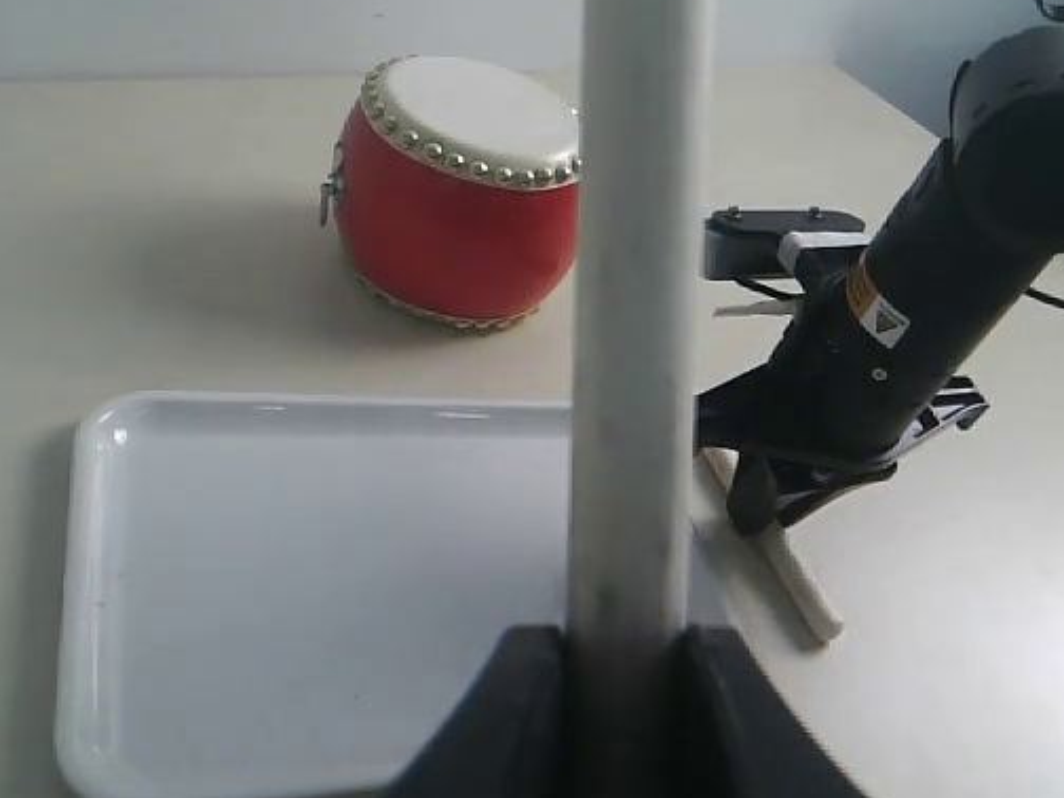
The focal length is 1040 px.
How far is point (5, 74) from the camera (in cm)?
62.8
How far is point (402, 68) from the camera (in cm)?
54.9
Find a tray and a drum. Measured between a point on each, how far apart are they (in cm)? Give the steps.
Tray: at (311, 579), depth ≈ 41.5 cm
Drum: at (459, 188), depth ≈ 51.1 cm
Difference across the image ≈ 18.3 cm
Depth difference = 51.1 − 41.5 = 9.6 cm
Straight-line distance = √(difference across the image² + depth difference²) = √(18.3² + 9.6²) = 20.7 cm
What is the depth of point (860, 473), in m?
0.450
